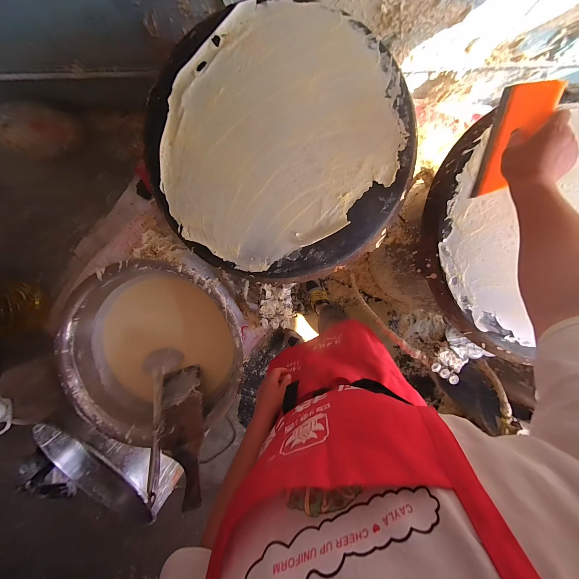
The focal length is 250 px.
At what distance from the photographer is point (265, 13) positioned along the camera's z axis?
55.4 centimetres

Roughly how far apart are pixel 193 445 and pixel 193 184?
2.071ft

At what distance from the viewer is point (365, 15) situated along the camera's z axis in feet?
2.511

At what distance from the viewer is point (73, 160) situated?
1354 mm

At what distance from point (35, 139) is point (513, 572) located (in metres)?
2.019

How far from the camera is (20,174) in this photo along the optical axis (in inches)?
51.18

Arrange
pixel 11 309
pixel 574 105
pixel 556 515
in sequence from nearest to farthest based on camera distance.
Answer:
pixel 556 515 < pixel 574 105 < pixel 11 309

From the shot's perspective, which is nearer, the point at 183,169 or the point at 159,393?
the point at 183,169

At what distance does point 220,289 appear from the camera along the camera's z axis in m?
0.752

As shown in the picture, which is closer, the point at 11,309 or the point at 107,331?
the point at 107,331

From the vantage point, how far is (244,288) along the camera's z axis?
906mm

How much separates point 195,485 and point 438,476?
0.607 metres

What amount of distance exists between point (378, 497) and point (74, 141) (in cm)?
189.6

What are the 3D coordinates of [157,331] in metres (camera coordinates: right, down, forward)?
(-0.426, 0.134, 0.797)

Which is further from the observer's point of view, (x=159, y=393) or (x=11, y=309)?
(x=11, y=309)

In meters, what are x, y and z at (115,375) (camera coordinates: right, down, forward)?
(-0.521, 0.258, 0.741)

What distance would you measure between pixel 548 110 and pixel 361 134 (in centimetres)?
30.7

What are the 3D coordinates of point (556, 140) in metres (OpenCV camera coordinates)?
(0.390, -0.218, 0.361)

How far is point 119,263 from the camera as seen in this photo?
0.598m

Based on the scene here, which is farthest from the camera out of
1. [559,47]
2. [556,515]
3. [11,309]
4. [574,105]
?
[11,309]

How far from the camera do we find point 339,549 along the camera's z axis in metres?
0.182

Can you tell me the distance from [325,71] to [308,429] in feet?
2.320

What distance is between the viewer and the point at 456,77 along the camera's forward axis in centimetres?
97.3
